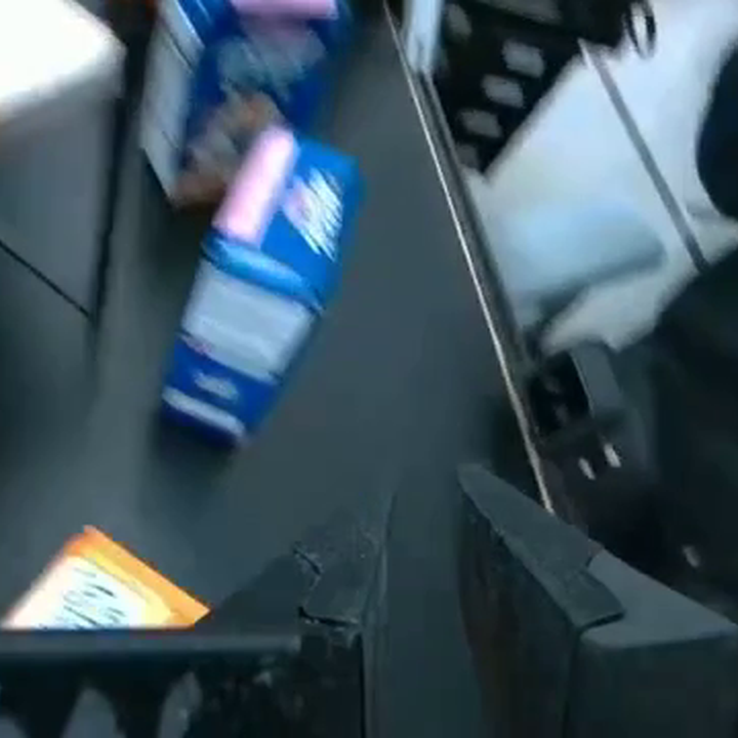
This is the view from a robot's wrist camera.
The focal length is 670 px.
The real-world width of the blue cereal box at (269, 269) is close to 4.1 cm.
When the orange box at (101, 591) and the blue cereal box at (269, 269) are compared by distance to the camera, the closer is the orange box.
